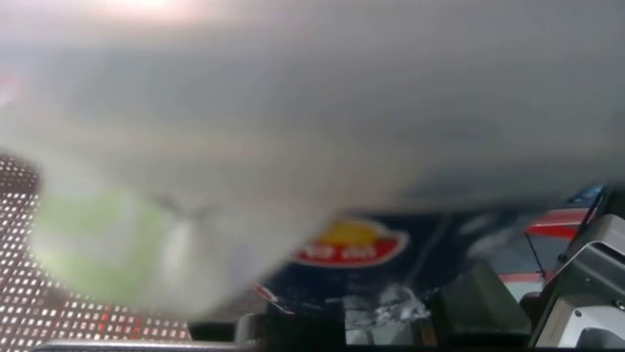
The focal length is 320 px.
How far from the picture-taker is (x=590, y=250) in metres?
0.42

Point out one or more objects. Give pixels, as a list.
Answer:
- can [353, 243]

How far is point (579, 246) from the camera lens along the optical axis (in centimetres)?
42.6
